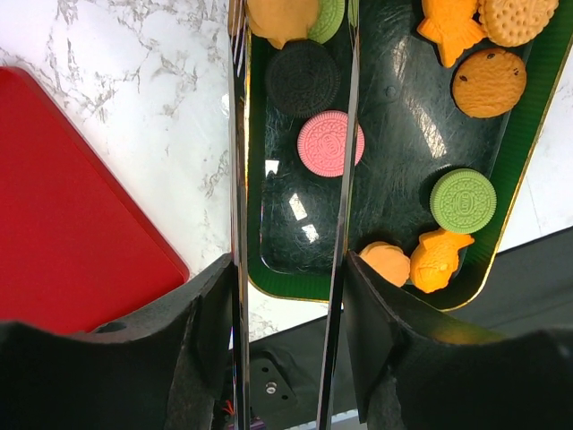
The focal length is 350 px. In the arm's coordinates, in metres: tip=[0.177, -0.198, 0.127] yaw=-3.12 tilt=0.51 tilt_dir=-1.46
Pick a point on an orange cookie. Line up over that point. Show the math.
Orange cookie: pixel (282, 18)
Where the gripper would land: (297, 183)
Offset right in the picture: about -0.007 m
Offset up in the picture: about 0.102 m
Picture right, in the arm's axes = (cos(yaw), sin(yaw)) = (cos(-3.12), sin(-3.12)) = (-1.000, -0.022)
Picture up, in the arm's axes = (-sin(yaw), cos(yaw)) = (0.022, -1.000)
Move = offset right * picture right + offset up * picture up = -0.007 * (-1.000, -0.022) + 0.102 * (0.022, -1.000) = (0.009, -0.102) m
Target = tip + move = (0.177, -0.198) + (0.009, -0.102) = (0.186, -0.300) m
Length of the move = sqrt(0.009^2 + (-0.102)^2) = 0.102 m
Lined up already (within 0.02 m)? 0.102 >= 0.02, so no
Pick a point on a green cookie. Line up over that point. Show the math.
Green cookie: pixel (330, 16)
Where the gripper would land: (297, 183)
Offset right in the picture: about 0.020 m
Offset up in the picture: about 0.106 m
Picture right, in the arm's axes = (cos(yaw), sin(yaw)) = (cos(-3.12), sin(-3.12)) = (-1.000, -0.022)
Picture up, in the arm's axes = (-sin(yaw), cos(yaw)) = (0.022, -1.000)
Move = offset right * picture right + offset up * picture up = 0.020 * (-1.000, -0.022) + 0.106 * (0.022, -1.000) = (-0.018, -0.106) m
Target = tip + move = (0.177, -0.198) + (-0.018, -0.106) = (0.159, -0.304) m
Length of the move = sqrt((-0.018)^2 + (-0.106)^2) = 0.108 m
Lined up already (within 0.02 m)? 0.108 >= 0.02, so no
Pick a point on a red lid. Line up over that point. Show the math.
Red lid: pixel (72, 206)
Where the gripper would land: (297, 183)
Offset right in the picture: about -0.173 m
Offset up in the picture: about -0.019 m
Picture right, in the arm's axes = (cos(yaw), sin(yaw)) = (cos(-3.12), sin(-3.12)) = (-1.000, -0.022)
Picture up, in the arm's axes = (-sin(yaw), cos(yaw)) = (0.022, -1.000)
Move = offset right * picture right + offset up * picture up = -0.173 * (-1.000, -0.022) + (-0.019) * (0.022, -1.000) = (0.173, 0.023) m
Target = tip + move = (0.177, -0.198) + (0.173, 0.023) = (0.350, -0.175) m
Length of the move = sqrt(0.173^2 + 0.023^2) = 0.175 m
Lined up already (within 0.02 m)? 0.175 >= 0.02, so no
